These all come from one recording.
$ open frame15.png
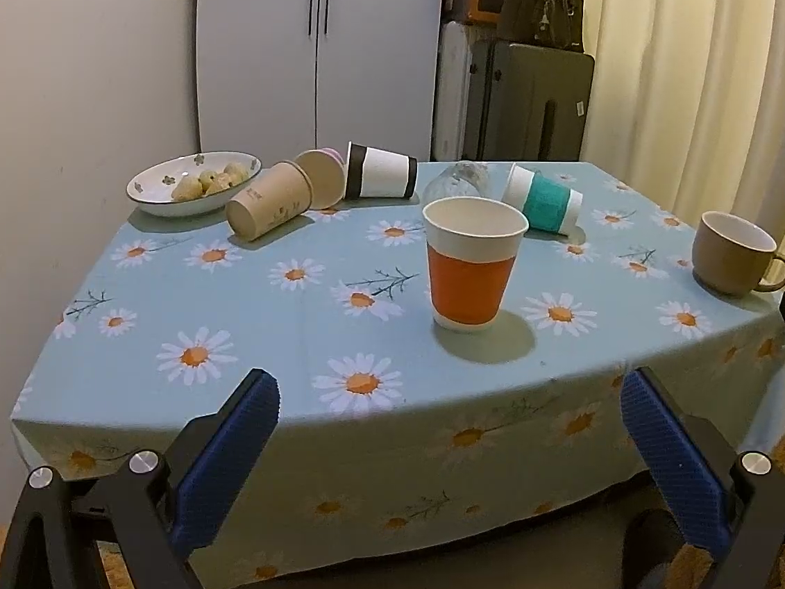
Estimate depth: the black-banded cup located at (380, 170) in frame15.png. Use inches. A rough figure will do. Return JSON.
{"value_in": 21}
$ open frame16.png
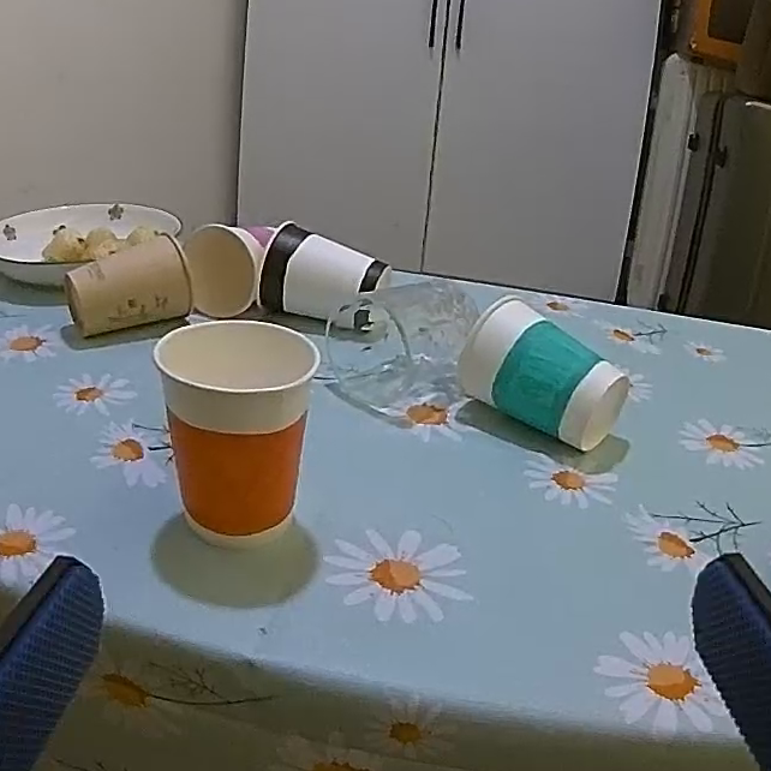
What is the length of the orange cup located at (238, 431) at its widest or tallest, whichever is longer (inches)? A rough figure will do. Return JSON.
{"value_in": 4}
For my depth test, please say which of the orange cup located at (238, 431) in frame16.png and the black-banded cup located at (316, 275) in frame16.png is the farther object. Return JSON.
{"value": "black-banded cup"}
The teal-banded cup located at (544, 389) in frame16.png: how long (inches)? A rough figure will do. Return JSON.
{"value_in": 4}
